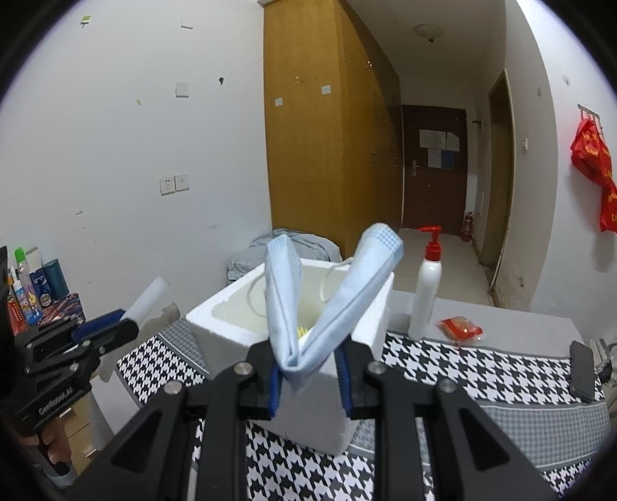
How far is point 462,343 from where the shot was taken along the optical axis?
0.340 metres

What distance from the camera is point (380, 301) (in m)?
0.221

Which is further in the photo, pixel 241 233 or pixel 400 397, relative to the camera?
pixel 241 233

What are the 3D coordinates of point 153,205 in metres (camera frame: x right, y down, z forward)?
(-0.751, -0.272, 0.941)

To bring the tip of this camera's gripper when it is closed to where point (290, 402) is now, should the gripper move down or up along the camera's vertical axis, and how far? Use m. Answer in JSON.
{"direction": "down", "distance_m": 0.086}

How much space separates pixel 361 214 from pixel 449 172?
7.717ft

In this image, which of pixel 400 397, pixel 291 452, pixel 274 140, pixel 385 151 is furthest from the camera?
pixel 385 151

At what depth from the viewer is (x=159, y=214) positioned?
0.979 m

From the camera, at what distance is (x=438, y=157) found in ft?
9.808

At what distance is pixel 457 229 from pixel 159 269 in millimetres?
3883

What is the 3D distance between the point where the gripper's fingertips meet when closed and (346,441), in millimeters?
160

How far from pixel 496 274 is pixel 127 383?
240.8 cm

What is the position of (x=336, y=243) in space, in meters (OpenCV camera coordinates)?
(0.180, -0.124, 1.574)

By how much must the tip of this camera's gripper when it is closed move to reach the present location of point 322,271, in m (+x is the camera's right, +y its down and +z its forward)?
(0.016, -0.024, 0.179)

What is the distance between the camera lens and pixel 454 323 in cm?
37.3

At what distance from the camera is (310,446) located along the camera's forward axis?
0.211 metres

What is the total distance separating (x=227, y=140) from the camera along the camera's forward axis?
1.238m

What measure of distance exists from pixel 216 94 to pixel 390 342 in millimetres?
1486

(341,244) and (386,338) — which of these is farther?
(341,244)

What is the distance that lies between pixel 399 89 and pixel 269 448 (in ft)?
13.393

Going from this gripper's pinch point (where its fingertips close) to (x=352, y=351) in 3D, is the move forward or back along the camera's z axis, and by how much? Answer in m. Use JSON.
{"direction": "back", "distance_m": 0.039}

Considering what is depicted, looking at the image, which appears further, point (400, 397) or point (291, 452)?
point (291, 452)

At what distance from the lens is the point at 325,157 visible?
1.368m

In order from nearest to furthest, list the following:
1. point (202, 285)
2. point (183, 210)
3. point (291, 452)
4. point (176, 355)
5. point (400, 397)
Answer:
point (400, 397), point (291, 452), point (176, 355), point (183, 210), point (202, 285)

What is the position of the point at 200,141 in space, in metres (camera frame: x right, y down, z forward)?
(-0.597, -0.663, 1.077)

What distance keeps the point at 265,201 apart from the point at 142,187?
0.929 metres

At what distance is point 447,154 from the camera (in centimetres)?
288.8
